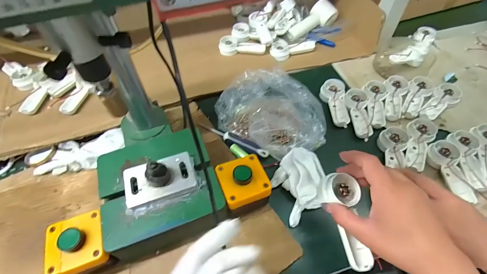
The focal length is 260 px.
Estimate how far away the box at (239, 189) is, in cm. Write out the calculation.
Endpoints: (236, 159), (254, 210)
Actual span ≈ 8.3 cm
Apparent span = sqrt((254 - 236)^2 + (210 - 159)^2) = 54 px
Distance from the camera = focal length * actual span / apparent span = 260 * 8.3 / 54 = 40.0 cm
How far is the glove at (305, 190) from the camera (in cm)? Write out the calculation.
Endpoints: (291, 149), (317, 208)
Actual span ≈ 10.1 cm
Apparent span = sqrt((317 - 291)^2 + (208 - 149)^2) = 64 px
Distance from the camera = focal length * actual span / apparent span = 260 * 10.1 / 64 = 41.0 cm
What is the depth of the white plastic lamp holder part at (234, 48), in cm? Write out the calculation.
Endpoints: (218, 45), (265, 45)
Actual span ≈ 11.4 cm
Apparent span = 265 - 218 = 47 px
Distance from the camera = focal length * actual span / apparent span = 260 * 11.4 / 47 = 63.1 cm
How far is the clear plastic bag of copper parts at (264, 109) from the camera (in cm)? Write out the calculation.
Endpoints: (216, 114), (324, 114)
Actual span ≈ 20.6 cm
Apparent span = 324 - 216 = 108 px
Distance from the camera = focal length * actual span / apparent span = 260 * 20.6 / 108 = 49.6 cm
